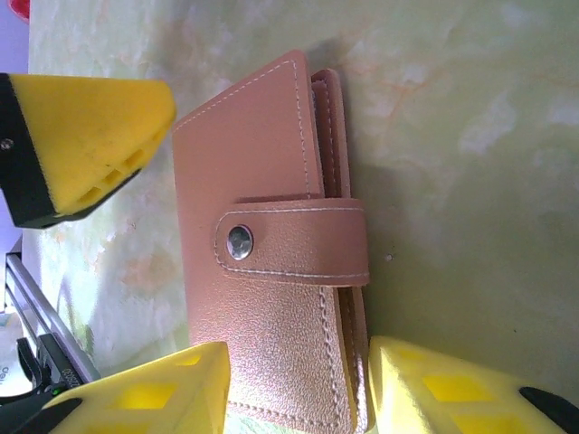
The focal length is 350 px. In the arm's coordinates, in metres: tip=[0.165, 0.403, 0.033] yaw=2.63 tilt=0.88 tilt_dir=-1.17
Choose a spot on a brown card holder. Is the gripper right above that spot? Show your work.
Brown card holder: at (272, 223)
Going straight down, the gripper lands at: (303, 353)
Offset right in the picture: about -0.004 m
Offset up in the picture: about 0.034 m
Picture right, in the arm's axes = (cos(yaw), sin(yaw)) = (cos(2.63), sin(2.63)) = (-0.872, 0.490)
Picture up, in the arm's axes = (-sin(yaw), cos(yaw)) = (-0.490, -0.872)
Move = offset right * picture right + offset up * picture up = -0.004 * (-0.872, 0.490) + 0.034 * (-0.490, -0.872) = (-0.013, -0.032) m
New position = tip + move = (0.165, 0.403) + (-0.013, -0.032) = (0.152, 0.371) m
Distance to move = sqrt((-0.013)^2 + (-0.032)^2) = 0.035 m
Lined up (within 0.02 m)? 0.035 >= 0.02, so no
